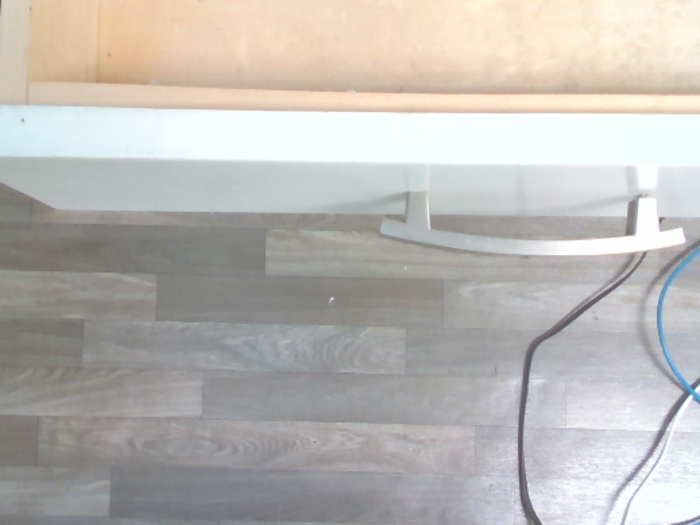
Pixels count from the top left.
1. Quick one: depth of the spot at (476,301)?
The spot at (476,301) sits about 112.8 centimeters away.
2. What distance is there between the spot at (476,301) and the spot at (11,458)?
It's about 66.6 centimeters.
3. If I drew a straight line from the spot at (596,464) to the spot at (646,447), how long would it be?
Approximately 7.1 centimeters.
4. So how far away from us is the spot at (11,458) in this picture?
I'd say 110.7 centimeters.
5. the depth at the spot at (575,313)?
Estimated at 112.7 centimeters.
